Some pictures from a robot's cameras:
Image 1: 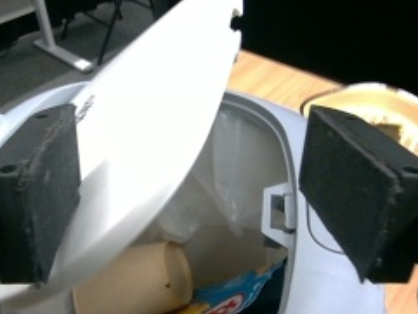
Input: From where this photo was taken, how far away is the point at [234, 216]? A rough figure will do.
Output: about 11 in
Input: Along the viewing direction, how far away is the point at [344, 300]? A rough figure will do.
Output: about 6 in
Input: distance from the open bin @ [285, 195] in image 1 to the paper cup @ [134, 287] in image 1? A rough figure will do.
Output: about 6 in
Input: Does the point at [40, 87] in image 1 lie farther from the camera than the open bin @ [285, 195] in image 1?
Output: yes
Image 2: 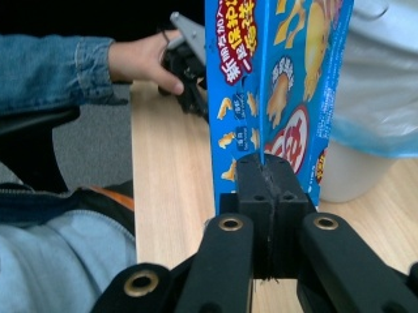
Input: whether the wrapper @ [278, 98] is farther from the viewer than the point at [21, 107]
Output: no
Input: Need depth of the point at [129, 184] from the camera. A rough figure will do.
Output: about 20 in
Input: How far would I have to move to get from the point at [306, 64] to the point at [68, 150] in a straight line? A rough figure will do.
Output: about 52 in
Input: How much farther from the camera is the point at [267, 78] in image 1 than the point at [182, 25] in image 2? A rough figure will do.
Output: 14 in
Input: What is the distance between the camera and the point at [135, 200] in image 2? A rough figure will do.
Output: about 15 in
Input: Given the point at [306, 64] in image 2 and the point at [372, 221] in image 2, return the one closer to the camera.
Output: the point at [306, 64] in image 2
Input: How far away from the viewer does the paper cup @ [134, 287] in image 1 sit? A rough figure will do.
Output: about 11 in
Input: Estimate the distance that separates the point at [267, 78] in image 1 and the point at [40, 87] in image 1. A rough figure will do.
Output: about 60 in
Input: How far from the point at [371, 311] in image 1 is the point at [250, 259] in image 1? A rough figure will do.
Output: about 6 in
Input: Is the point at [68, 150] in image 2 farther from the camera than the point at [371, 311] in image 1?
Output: yes
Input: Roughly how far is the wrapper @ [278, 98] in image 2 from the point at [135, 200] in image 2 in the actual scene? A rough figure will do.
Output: about 12 in
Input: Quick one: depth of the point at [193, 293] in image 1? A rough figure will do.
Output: about 13 in
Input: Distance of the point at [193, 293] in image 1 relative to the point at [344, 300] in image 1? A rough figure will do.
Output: about 8 in
